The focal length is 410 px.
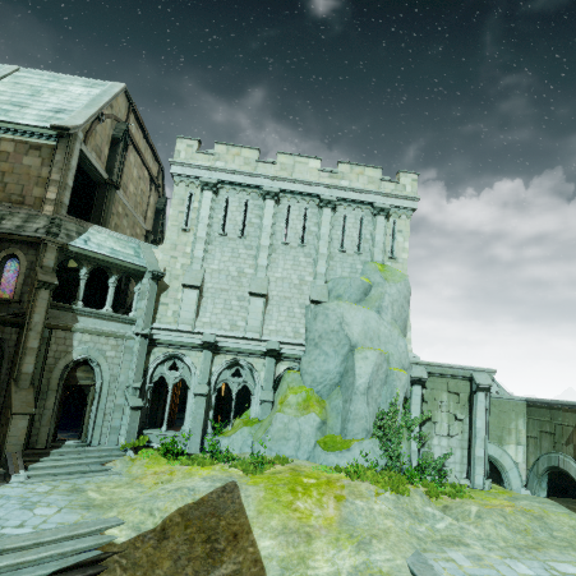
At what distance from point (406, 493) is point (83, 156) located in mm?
21421

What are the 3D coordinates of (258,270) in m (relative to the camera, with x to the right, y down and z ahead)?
(-1.54, -0.90, 22.05)

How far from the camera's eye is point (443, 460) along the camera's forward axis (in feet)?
65.9

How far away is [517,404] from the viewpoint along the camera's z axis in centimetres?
2139

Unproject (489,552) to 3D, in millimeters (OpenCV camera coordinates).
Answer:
(6341, 8312, 12143)

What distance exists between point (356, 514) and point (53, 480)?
11.2 metres

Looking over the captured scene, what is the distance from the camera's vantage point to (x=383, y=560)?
35.5 feet

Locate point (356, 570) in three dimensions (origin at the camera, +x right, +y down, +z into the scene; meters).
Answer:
(1.86, 7.59, 10.49)

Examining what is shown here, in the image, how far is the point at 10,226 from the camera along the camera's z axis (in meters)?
18.1

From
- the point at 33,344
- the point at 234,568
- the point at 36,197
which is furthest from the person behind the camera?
the point at 36,197

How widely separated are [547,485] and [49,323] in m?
24.5

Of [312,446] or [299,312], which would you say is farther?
[299,312]

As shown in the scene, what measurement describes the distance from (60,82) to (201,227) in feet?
39.7

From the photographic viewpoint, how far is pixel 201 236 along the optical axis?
875 inches

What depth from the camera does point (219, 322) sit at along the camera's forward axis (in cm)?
2119

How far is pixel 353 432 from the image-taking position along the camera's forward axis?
18.0 metres

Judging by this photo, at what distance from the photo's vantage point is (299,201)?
76.5 feet

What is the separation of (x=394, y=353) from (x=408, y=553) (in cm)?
996

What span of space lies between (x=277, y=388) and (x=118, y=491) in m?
8.61

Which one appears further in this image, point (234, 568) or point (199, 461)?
point (199, 461)

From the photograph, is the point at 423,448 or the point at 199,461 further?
the point at 423,448

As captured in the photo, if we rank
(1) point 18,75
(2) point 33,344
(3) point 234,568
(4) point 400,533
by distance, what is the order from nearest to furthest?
1. (3) point 234,568
2. (4) point 400,533
3. (2) point 33,344
4. (1) point 18,75

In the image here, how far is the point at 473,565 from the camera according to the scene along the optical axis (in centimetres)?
1106
